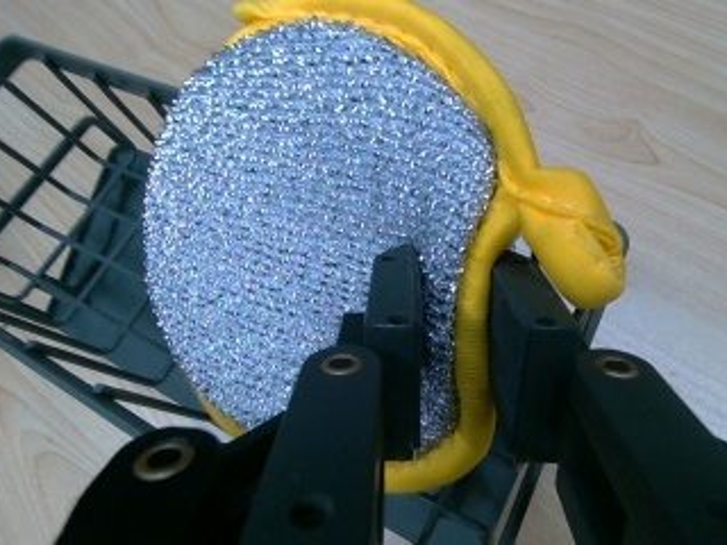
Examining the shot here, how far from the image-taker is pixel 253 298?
0.12 metres

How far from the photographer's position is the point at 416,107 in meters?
0.09

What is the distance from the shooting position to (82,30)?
37.4cm

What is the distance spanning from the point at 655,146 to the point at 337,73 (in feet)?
0.65

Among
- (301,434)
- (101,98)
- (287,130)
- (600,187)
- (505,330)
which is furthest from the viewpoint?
(101,98)

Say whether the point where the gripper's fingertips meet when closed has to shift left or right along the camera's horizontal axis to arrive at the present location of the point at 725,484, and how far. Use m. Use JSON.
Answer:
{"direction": "right", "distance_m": 0.017}

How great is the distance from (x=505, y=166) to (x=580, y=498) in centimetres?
5.6

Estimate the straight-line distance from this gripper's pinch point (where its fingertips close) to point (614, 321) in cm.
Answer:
12.2

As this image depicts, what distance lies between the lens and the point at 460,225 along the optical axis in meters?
0.09

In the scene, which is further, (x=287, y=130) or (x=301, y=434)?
(x=287, y=130)

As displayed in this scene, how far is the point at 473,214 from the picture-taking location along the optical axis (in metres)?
0.09

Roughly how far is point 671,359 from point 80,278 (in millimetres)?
263

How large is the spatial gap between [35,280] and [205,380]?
0.13m

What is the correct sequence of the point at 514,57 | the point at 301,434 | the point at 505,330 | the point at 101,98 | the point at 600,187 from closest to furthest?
the point at 301,434, the point at 505,330, the point at 600,187, the point at 514,57, the point at 101,98

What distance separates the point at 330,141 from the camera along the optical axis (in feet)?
0.32

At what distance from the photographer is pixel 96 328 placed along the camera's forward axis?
0.24 meters

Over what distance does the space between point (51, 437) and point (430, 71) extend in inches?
9.64

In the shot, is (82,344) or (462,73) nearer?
(462,73)

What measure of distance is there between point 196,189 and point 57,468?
0.611 feet

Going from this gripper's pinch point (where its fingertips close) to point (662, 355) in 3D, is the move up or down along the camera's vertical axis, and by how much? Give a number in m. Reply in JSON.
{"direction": "down", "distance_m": 0.027}

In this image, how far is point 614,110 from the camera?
23.9 cm

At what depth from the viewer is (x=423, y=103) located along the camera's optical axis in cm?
9.1

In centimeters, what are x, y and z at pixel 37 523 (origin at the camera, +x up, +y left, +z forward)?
(-10.8, 14.0, 22.6)

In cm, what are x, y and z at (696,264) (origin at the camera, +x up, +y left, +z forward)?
(0.3, -14.2, 19.8)

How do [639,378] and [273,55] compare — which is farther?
[273,55]

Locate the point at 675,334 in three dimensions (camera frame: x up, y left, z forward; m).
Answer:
(-0.025, -0.126, 0.188)

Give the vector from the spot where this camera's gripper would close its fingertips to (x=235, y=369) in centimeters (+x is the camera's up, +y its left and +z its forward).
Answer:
(-1.8, 5.1, 1.6)
